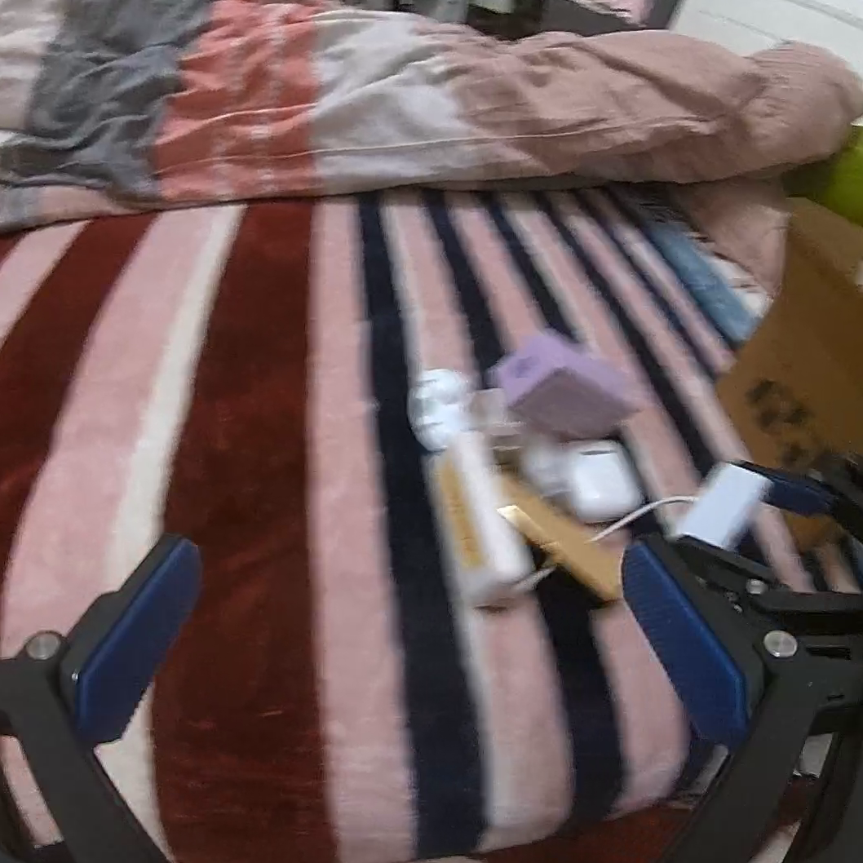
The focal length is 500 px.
Q: How wide does the purple box located at <557, 387> measure? Tell me briefly.
A: I'd estimate 1.9 inches.
Q: Depth estimate for the purple box located at <557, 387>, please. Tell me briefly.
A: It's 9.4 inches away.
Q: Estimate the distance that separates the purple box located at <557, 387> and the cardboard box located at <843, 368>. Tell me briefly.
A: I'd say 7.5 inches.
